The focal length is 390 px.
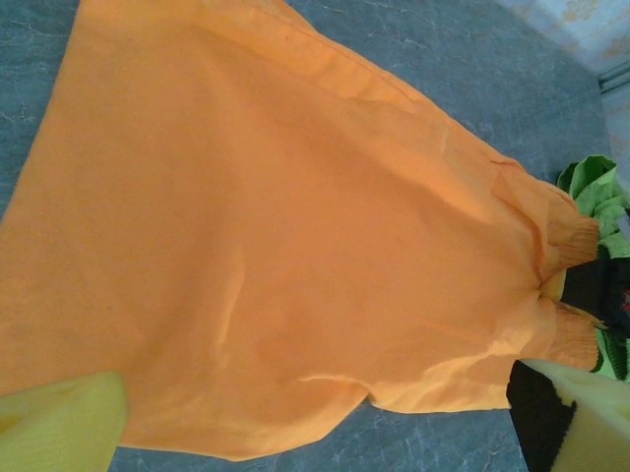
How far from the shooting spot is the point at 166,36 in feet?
0.856

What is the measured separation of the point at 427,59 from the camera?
422mm

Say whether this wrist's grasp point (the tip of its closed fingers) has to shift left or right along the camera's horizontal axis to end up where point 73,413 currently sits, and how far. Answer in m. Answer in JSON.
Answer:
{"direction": "left", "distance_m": 0.048}

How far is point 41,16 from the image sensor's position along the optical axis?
0.228 meters

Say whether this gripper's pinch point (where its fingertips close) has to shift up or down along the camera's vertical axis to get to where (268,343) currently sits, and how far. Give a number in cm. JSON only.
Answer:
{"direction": "down", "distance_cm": 3.4}

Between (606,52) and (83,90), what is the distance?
32.72 inches

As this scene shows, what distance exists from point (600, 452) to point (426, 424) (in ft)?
0.926

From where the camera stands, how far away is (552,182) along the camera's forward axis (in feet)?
1.687

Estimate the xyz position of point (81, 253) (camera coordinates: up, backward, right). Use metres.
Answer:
(-0.009, -0.213, -0.127)

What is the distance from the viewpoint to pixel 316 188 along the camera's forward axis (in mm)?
294

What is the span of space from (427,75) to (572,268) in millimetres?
249

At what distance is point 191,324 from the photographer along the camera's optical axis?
0.732 feet

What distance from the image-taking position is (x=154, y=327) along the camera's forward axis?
22.0cm

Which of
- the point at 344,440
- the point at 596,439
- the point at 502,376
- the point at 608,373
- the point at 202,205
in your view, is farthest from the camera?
the point at 608,373

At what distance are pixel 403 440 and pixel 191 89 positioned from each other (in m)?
0.305

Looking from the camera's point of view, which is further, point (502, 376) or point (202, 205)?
point (502, 376)

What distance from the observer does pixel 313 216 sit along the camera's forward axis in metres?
0.287

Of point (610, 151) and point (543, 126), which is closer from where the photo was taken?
point (543, 126)

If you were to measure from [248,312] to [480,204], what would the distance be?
246 mm

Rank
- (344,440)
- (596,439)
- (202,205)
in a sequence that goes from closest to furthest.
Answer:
(596,439)
(202,205)
(344,440)

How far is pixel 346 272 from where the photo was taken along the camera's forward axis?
11.43 inches

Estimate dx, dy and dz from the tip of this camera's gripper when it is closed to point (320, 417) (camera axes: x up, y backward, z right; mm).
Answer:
(-79, -149, 5)

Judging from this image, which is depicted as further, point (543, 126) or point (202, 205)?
point (543, 126)

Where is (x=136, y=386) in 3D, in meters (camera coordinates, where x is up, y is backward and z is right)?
(-0.079, -0.203, -0.092)

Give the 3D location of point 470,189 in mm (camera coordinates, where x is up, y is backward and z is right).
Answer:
(44, -358, 148)

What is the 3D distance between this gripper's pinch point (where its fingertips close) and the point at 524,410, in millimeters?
48

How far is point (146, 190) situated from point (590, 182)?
1.789ft
